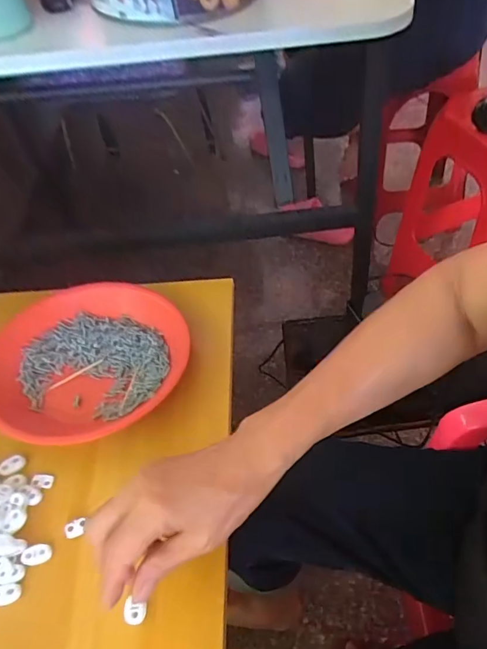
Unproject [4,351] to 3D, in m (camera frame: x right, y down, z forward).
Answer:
(-0.232, 0.039, 0.514)

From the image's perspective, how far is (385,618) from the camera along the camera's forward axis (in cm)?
68.1

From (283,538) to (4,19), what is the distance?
23.71 inches

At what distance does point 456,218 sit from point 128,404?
1.079 m

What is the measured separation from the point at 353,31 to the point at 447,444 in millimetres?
436

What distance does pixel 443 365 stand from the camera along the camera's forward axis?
356 millimetres

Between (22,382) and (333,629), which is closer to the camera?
(22,382)

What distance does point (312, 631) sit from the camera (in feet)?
2.301

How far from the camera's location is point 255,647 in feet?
2.314

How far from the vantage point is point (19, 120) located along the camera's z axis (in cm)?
138.1

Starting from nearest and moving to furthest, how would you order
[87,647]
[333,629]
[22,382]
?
[87,647], [22,382], [333,629]

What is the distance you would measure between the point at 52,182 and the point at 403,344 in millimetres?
1350

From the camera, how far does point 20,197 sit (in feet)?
4.952

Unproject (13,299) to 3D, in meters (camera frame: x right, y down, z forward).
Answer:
(-0.254, -0.014, 0.606)

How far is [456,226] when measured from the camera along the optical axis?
4.098 ft

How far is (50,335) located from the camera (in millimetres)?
531

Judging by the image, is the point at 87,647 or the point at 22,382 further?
the point at 22,382

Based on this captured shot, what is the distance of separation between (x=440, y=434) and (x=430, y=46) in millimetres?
803

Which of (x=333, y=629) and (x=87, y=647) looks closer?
(x=87, y=647)

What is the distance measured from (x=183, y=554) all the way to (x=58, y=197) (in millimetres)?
1383

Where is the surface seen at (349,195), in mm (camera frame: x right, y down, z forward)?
(328, -355, 1428)

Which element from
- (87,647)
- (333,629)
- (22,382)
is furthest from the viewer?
(333,629)

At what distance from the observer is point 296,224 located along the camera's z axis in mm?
736
